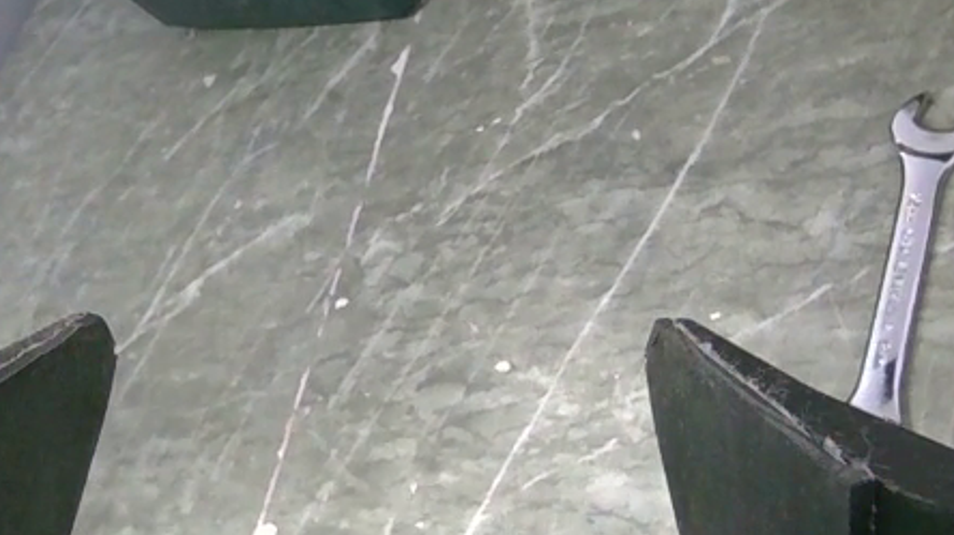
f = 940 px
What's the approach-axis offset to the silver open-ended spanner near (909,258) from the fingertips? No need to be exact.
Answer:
approximately 0.14 m
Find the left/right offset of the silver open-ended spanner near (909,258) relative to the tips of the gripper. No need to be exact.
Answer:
0.20 m right
